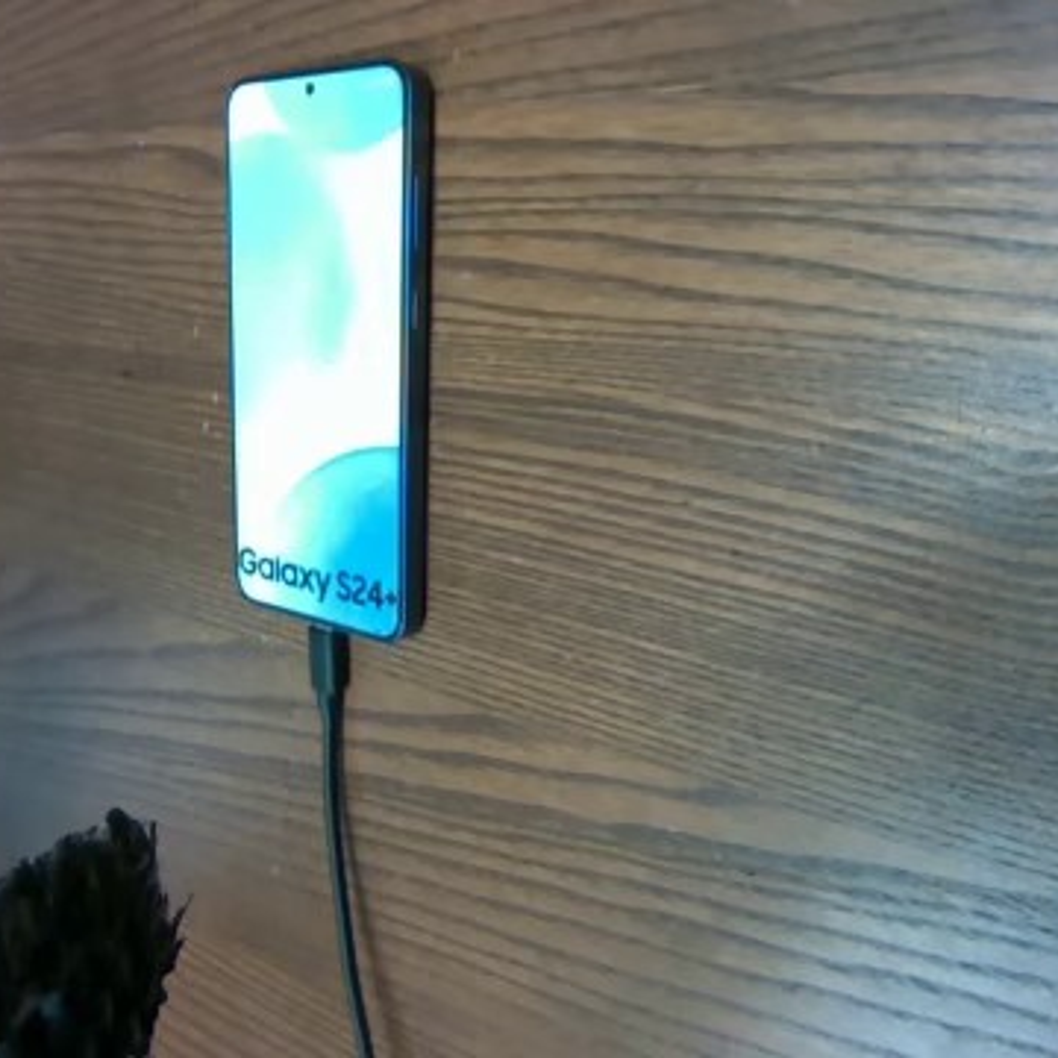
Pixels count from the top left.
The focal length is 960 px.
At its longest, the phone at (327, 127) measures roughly 155 mm.
